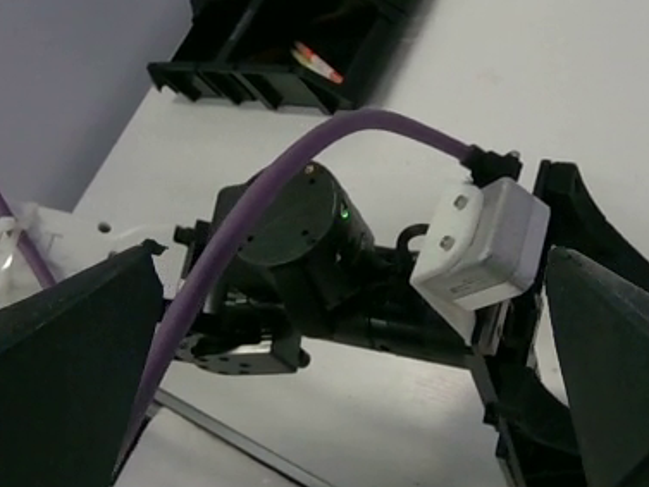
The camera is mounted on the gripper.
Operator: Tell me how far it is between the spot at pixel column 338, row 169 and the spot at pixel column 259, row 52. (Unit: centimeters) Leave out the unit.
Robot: 20.1
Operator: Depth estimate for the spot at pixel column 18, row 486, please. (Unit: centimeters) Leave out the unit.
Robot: 10.0
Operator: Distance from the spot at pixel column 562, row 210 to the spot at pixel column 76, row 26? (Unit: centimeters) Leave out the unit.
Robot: 81.4
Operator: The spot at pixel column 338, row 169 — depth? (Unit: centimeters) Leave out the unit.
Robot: 68.1
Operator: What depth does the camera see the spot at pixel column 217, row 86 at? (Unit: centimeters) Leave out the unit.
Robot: 79.6
